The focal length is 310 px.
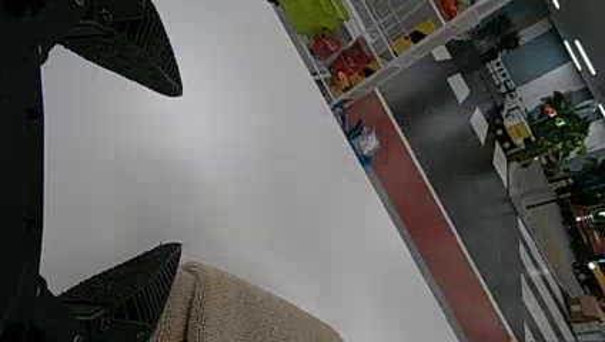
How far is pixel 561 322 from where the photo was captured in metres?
4.68

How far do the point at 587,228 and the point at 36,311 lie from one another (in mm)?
10084

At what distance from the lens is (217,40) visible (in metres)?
0.38

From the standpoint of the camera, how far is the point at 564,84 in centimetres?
808.4

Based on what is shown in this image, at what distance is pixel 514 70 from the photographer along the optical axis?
28.541ft

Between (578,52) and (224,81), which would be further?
(578,52)

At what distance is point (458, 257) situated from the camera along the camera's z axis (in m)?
2.82

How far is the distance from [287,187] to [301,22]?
1.29 m

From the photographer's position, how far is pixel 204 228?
27.2 centimetres

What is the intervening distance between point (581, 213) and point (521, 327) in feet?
19.60

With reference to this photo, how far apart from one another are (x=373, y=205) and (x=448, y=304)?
8.255 feet

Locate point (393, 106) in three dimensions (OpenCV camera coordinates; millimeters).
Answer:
(932, -656, 3183)

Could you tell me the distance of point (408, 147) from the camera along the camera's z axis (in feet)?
9.68

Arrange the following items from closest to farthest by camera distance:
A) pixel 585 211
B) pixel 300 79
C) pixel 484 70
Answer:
pixel 300 79 → pixel 585 211 → pixel 484 70

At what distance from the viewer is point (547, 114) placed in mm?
7941

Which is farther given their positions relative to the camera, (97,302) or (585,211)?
(585,211)

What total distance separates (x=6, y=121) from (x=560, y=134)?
31.227 ft

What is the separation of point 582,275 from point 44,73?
9236mm

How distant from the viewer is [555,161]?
7.60 meters

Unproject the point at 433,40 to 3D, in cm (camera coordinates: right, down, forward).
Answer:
(52.3, -51.9, 123.1)

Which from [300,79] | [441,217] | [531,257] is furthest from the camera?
[531,257]

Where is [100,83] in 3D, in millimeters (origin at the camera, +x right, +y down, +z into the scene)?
(-168, -72, 255)

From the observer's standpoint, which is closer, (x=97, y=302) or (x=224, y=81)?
(x=97, y=302)
